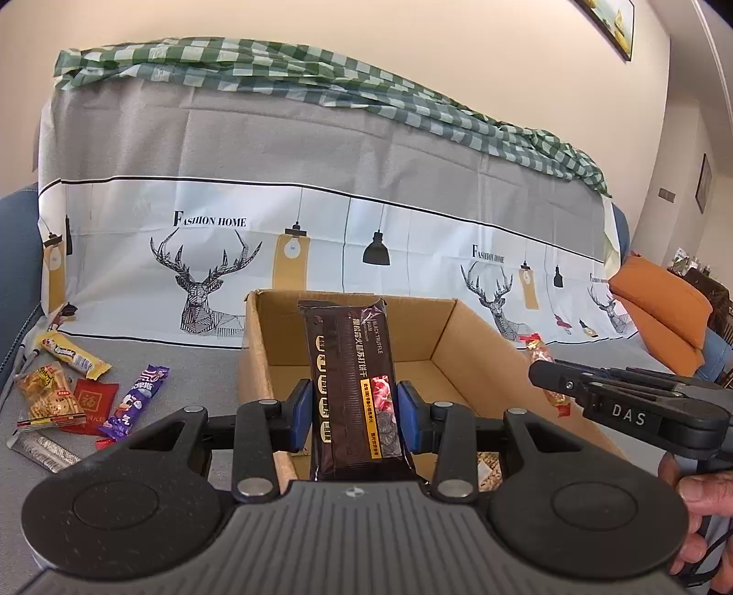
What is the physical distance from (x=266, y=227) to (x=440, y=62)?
0.653m

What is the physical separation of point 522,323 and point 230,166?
27.60 inches

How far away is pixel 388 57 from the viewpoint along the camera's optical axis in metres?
0.669

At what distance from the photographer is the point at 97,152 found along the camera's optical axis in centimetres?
39.7

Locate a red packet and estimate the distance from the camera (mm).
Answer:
(92, 405), 268 mm

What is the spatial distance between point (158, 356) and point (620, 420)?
46.4cm

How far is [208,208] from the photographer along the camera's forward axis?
1.667 ft

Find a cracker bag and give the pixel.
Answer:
(48, 396)

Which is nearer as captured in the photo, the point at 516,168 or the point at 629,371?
the point at 629,371

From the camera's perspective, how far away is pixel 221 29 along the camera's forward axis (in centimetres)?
50.4

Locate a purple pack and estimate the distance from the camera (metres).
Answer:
[138,398], 0.292 metres

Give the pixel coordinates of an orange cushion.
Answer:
(660,311)

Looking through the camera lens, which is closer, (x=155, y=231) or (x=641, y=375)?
(x=641, y=375)

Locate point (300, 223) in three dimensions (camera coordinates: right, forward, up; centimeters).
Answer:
(-9.8, 57.2, 14.4)

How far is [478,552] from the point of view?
0.141 ft

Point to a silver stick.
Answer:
(44, 451)

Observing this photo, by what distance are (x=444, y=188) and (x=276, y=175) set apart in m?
0.355

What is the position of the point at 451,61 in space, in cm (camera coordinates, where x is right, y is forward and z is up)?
(25.4, 71.8, 66.0)

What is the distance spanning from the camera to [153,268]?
1.530 feet

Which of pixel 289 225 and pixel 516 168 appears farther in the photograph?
pixel 516 168

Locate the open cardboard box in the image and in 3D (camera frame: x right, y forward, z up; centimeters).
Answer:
(261,348), at (-7.4, 25.7, -3.3)

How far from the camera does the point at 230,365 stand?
16.37 inches

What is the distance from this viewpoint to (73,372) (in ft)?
0.970
